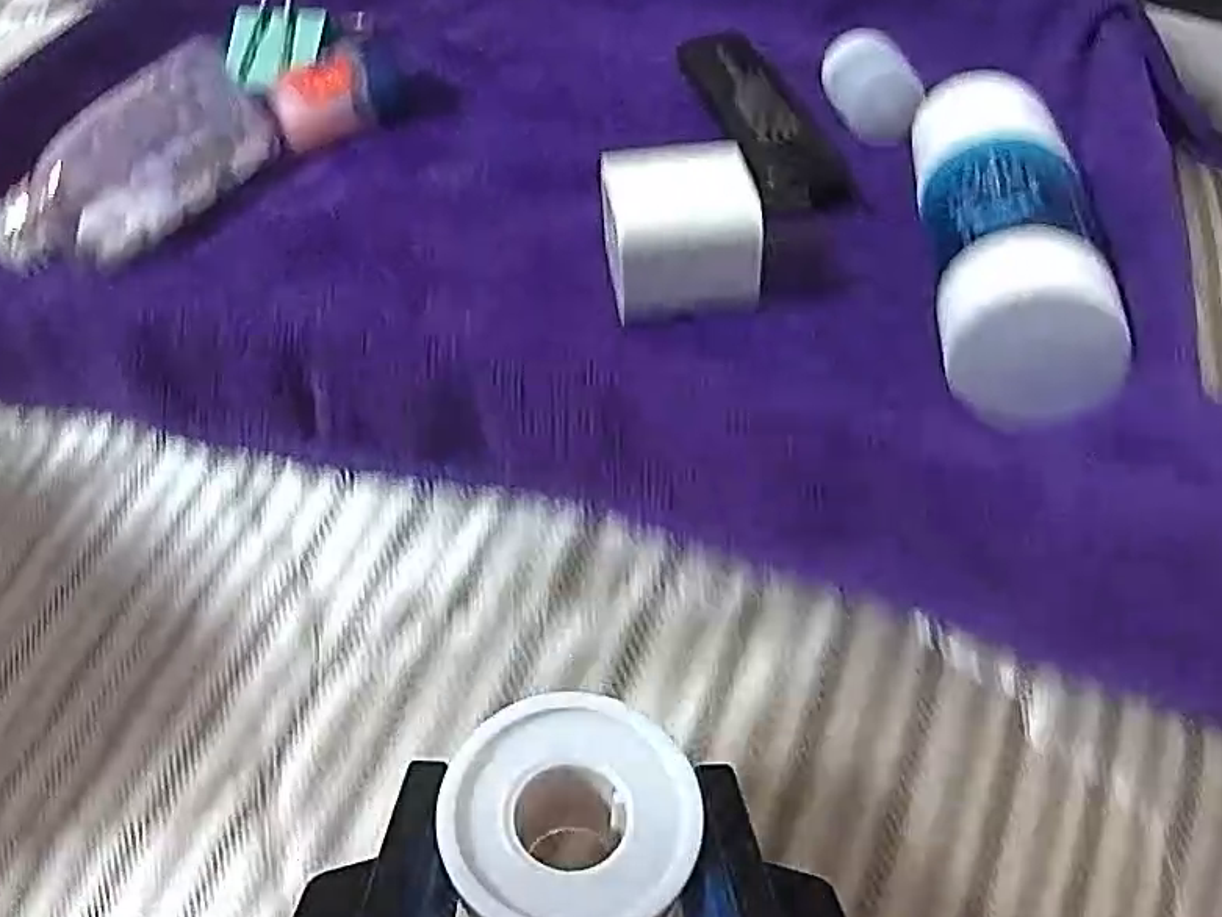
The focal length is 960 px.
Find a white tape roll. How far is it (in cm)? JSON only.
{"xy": [570, 814], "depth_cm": 10.6}
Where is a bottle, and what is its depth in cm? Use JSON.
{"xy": [1031, 299], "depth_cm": 14.4}
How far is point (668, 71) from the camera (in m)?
0.251
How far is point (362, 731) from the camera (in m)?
0.153
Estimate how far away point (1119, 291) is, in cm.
15.7
